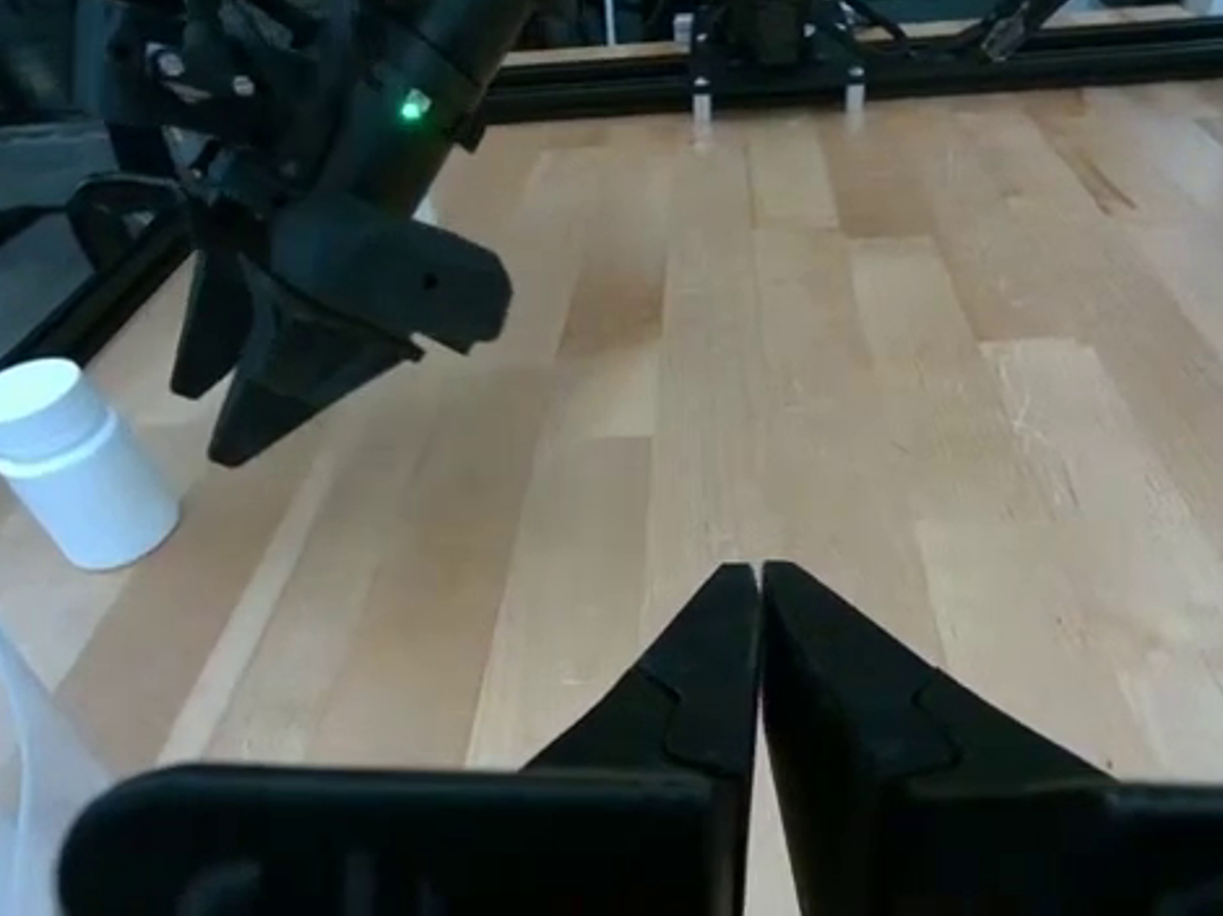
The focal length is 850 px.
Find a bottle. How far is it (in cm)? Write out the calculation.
Position in the image: (92, 490)
Opposite edges: (1, 373), (146, 554)
Size in pixels = √((146 - 1)² + (554 - 373)²) = 232 px
Actual size ≈ 7.7 cm
Depth = focal length · actual size / size in pixels = 850 · 7.7 / 232 = 28.2 cm
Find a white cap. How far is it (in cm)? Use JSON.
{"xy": [35, 409], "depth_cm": 27.0}
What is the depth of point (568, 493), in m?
0.32
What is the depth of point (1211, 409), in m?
0.33
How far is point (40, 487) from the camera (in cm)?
28.0
